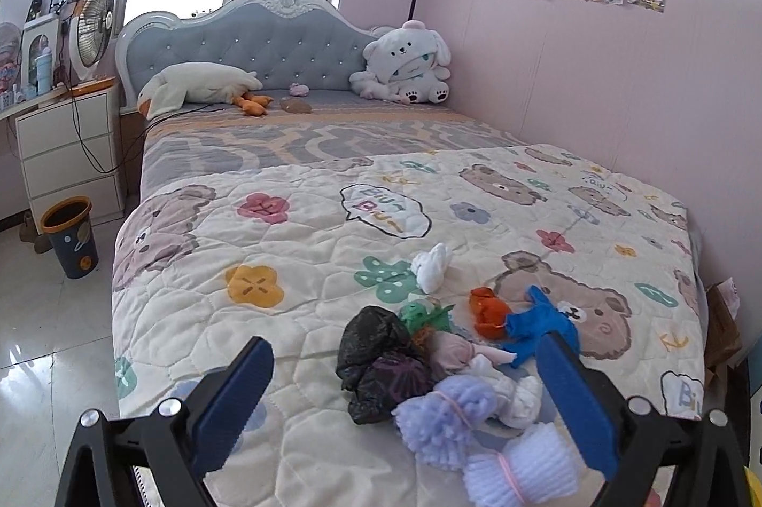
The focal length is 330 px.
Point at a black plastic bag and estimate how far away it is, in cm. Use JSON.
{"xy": [375, 358], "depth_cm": 22.8}
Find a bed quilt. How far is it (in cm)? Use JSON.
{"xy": [308, 289], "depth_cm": 34.8}
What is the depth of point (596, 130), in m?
1.46
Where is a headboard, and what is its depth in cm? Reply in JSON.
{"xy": [255, 33], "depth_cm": 146.9}
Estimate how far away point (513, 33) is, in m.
1.63
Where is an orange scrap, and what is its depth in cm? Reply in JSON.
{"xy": [487, 308], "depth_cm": 34.7}
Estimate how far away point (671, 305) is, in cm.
46.1
